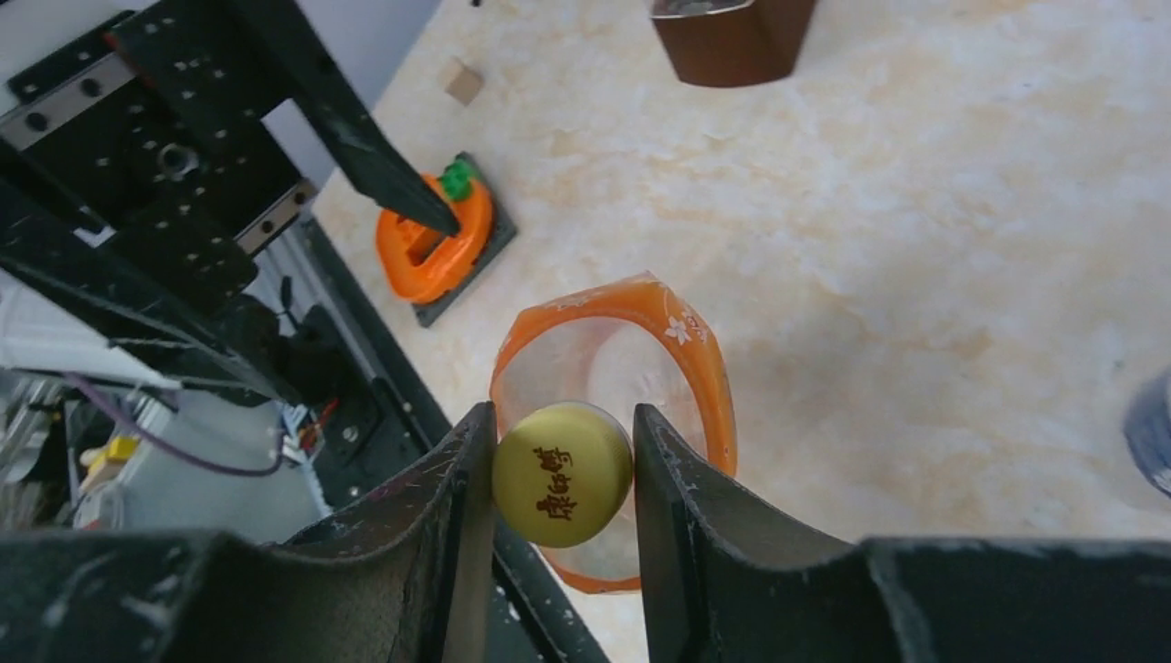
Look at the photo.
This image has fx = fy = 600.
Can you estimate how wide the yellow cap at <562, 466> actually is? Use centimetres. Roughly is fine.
3 centimetres
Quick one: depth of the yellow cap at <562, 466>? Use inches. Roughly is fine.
About 5 inches.
